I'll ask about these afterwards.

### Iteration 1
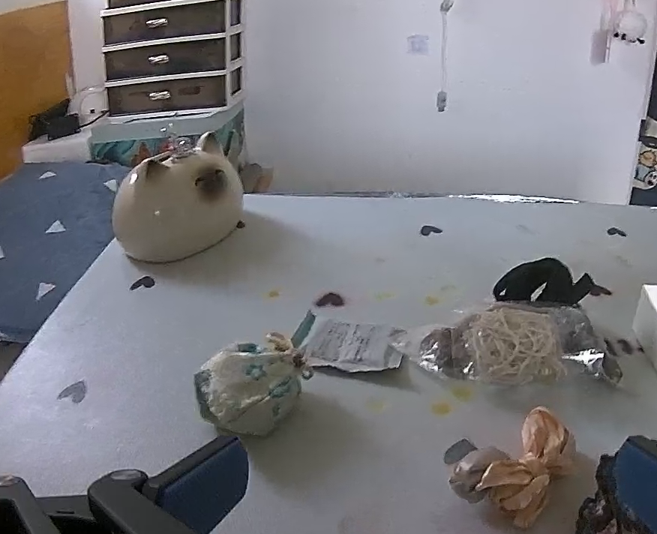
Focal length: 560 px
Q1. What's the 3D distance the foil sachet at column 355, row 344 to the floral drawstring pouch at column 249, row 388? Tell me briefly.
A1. Roughly 131 mm in a straight line.


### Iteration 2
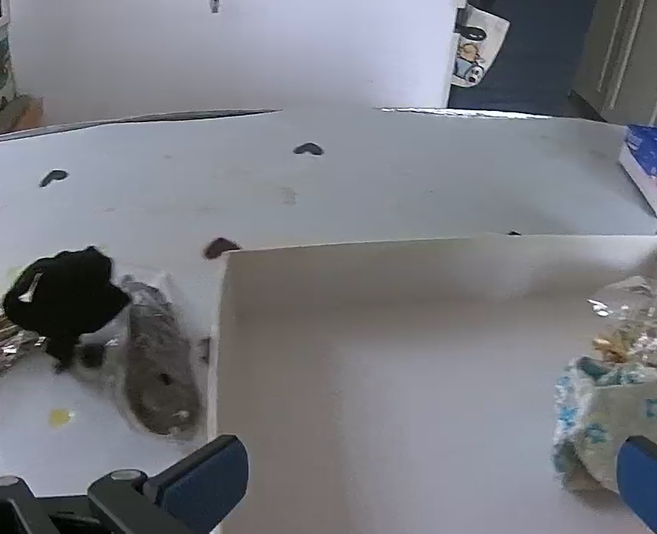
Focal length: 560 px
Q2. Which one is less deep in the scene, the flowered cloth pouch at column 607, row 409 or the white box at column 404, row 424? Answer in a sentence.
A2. It's the flowered cloth pouch.

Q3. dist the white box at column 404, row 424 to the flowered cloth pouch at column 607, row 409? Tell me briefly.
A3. approx 108 mm

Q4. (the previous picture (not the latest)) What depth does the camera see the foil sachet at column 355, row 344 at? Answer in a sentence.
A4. I'd estimate 492 mm.

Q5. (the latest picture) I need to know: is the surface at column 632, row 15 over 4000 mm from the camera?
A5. No


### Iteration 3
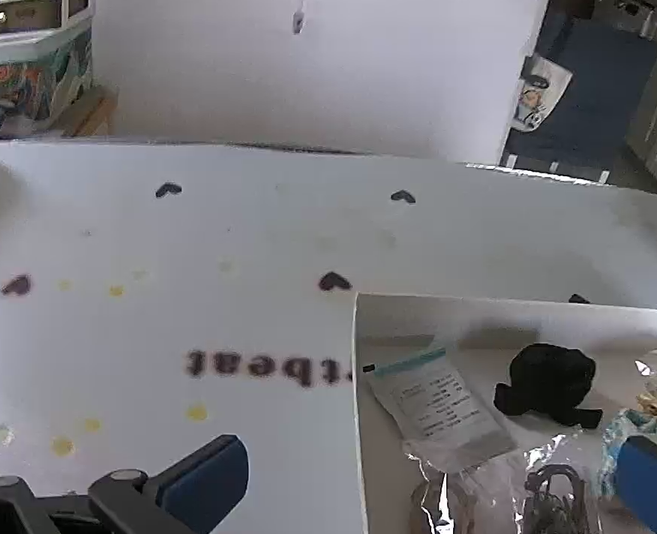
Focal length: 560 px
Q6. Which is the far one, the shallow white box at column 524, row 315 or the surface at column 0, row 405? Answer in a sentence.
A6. That's the shallow white box at column 524, row 315.


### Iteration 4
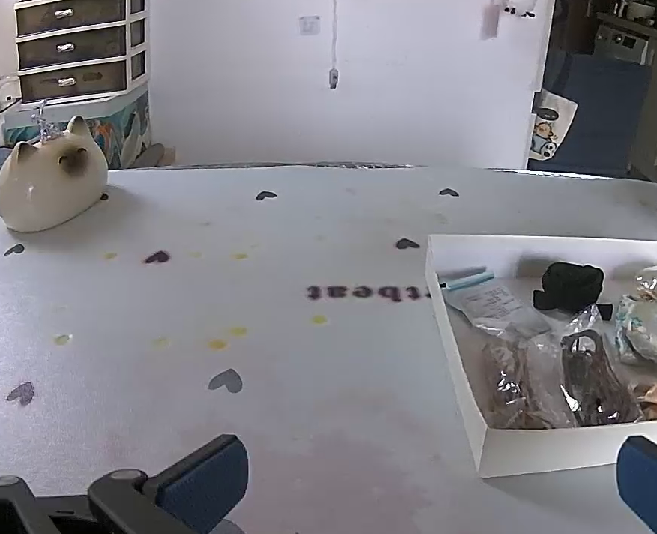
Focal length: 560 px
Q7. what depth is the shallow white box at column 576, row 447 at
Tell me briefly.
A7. Somewhere near 347 mm.

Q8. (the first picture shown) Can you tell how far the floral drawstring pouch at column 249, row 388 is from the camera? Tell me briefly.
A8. 390 mm.

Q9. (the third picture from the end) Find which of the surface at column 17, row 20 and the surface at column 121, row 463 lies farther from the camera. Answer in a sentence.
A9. I think the surface at column 17, row 20.

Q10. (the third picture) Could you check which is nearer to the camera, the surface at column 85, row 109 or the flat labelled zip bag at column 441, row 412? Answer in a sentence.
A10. That would be the flat labelled zip bag at column 441, row 412.

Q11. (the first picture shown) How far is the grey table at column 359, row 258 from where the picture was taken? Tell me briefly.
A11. 647 mm.

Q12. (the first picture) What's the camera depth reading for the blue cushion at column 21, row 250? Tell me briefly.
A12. About 936 mm.

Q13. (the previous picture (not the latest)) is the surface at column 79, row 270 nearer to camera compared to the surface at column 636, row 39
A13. Yes

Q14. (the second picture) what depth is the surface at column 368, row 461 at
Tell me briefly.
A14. 274 mm.

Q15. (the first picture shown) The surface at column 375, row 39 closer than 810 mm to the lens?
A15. No

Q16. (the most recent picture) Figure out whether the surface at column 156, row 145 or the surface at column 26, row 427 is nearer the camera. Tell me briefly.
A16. The surface at column 26, row 427, it seems.

